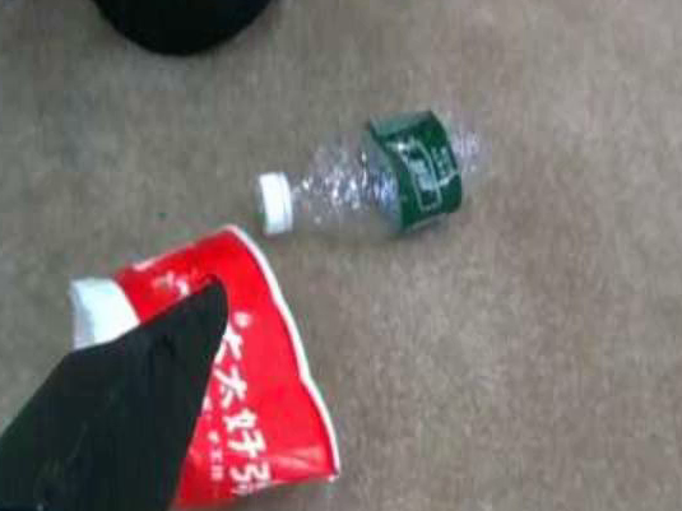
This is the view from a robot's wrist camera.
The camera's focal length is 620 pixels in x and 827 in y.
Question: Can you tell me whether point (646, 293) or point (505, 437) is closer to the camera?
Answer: point (505, 437)

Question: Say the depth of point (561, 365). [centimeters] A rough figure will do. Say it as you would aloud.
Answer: forty-three centimetres

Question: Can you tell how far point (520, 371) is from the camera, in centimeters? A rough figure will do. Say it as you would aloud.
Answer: forty-two centimetres

